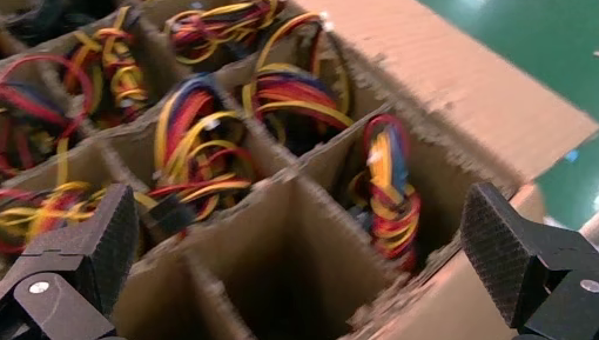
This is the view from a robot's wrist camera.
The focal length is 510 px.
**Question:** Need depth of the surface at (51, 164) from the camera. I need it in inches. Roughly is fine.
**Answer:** Looks like 11 inches.

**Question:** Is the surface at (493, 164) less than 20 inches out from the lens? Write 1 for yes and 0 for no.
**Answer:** 1

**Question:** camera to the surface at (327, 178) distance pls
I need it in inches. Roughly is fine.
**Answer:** Depth: 13 inches.

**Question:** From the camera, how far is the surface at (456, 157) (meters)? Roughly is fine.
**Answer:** 0.31 meters from the camera.

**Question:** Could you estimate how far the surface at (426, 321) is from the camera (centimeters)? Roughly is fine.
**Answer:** The surface at (426, 321) sits about 25 centimeters away.

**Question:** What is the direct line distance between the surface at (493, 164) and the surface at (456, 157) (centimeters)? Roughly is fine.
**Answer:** Just about 2 centimeters.

